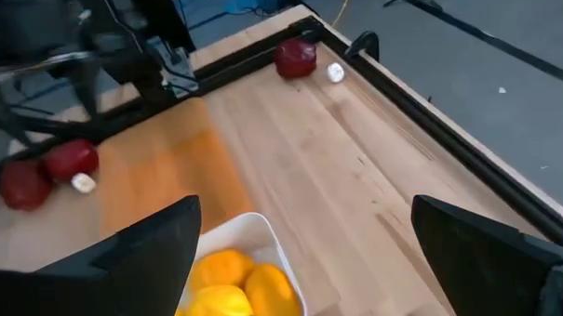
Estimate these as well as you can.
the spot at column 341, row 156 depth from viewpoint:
0.461 m
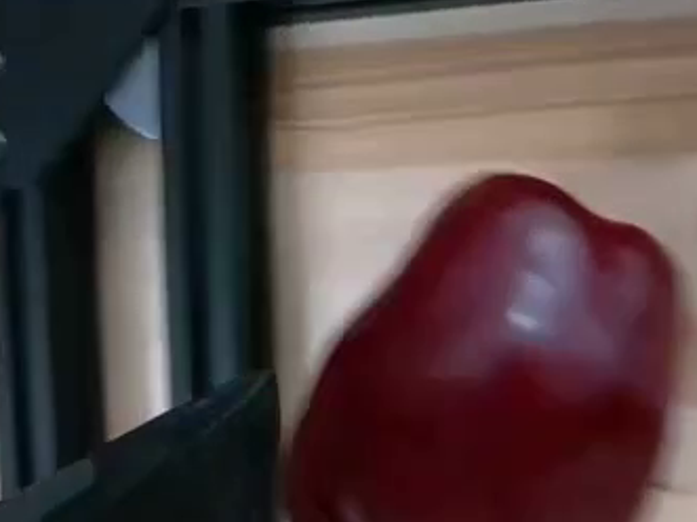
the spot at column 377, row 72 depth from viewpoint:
0.175 m
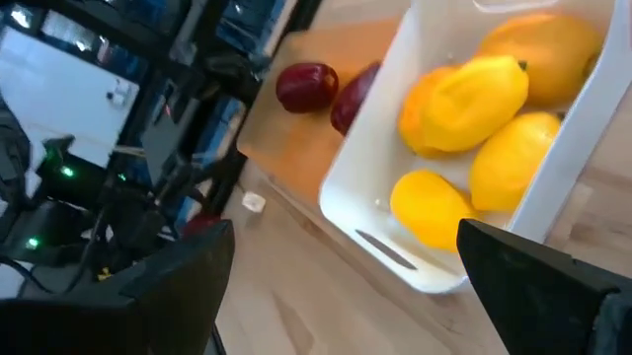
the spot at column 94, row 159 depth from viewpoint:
2.859 m
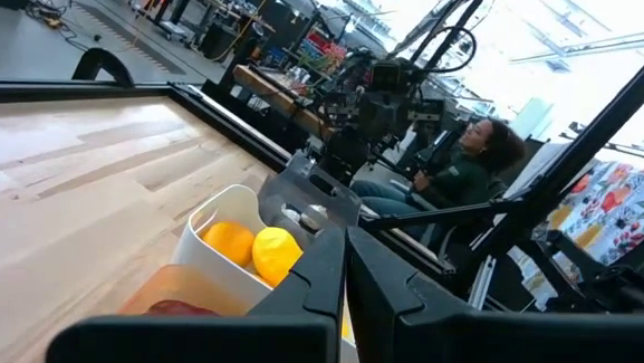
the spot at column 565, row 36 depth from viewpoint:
4.119 m
